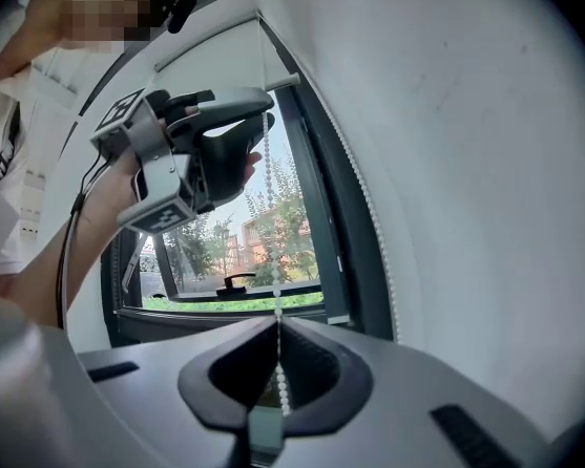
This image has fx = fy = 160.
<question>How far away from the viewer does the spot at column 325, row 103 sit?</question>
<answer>approximately 23.9cm</answer>
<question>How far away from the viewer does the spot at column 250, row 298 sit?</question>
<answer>approximately 49.6cm</answer>
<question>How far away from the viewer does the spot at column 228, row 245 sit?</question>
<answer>approximately 51.6cm</answer>
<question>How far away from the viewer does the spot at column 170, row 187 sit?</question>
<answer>approximately 10.2cm</answer>
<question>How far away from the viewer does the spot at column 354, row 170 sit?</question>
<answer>approximately 20.8cm</answer>
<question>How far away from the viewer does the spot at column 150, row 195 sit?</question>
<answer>approximately 9.6cm</answer>
